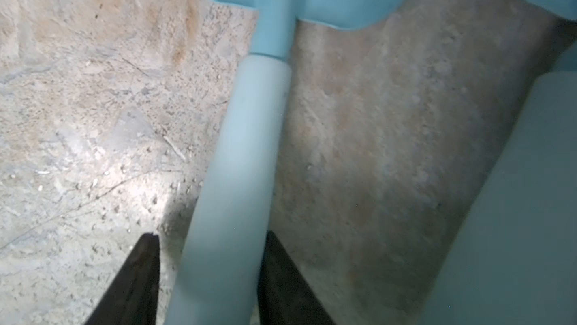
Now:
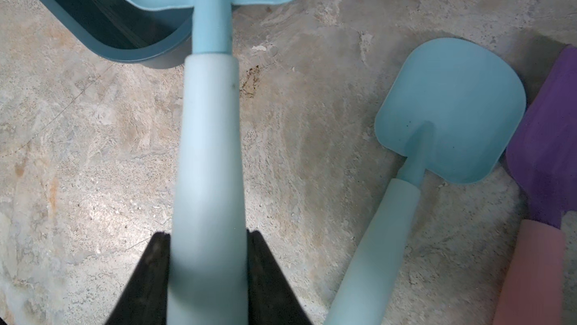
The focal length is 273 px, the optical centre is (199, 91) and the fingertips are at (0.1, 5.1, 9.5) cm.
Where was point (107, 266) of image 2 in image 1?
out of view
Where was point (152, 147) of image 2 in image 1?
[26, 59]
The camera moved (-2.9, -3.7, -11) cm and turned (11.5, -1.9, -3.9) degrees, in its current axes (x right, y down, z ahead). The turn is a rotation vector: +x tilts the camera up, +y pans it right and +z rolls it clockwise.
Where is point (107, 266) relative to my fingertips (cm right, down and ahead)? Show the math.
Match in image 1: out of view, so can't triangulate
Estimated depth ≈ 21.3 cm
Right of the camera ≈ -7.2 cm
Down from the camera ≈ 12.7 cm
Offset = (right, down, depth) − fingertips = (-7.2, 12.7, 21.3) − (0.1, 5.1, 9.5) = (-7.3, 7.6, 11.8) cm
Would closing now pinch that exact spot? no
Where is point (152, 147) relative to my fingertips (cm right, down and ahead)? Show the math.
Match in image 1: (26, 59)
Lens distortion: small
Without the rotation = (26, 59) rotated by (-11.5, 1.9, 3.9) degrees = (40, 103)
Parallax in x = 40 − 152 = -112 px
Pixels from centre = 40 − 199 = -159 px
Depth = (focal length × move right − pixels from centre × move ahead) ÷ parallax = (273 × (-2.9) − (-159) × (-11)) ÷ (-112) = (-791.7 − 1749) ÷ (-112) = -2540.7 ÷ (-112) = 22.7 cm
Right of the camera ≈ -3.9 cm
Down from the camera ≈ 4.3 cm
Offset = (right, down, depth) − fingertips = (-3.9, 4.3, 22.7) − (0.1, 5.1, 9.5) = (-4.0, -0.8, 13.2) cm
Would closing now pinch that exact spot? no
